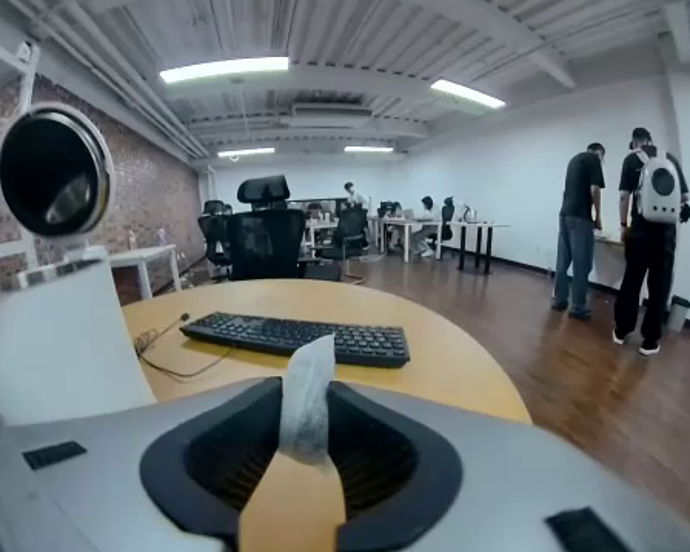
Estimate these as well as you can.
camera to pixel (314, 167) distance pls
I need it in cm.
476.0 cm
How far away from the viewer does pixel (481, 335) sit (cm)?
167.1 cm
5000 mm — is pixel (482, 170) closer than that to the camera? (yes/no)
Yes
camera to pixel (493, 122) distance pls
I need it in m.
3.116 m
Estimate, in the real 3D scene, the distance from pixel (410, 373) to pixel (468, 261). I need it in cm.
404.4 cm
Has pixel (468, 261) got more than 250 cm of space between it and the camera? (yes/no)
Yes
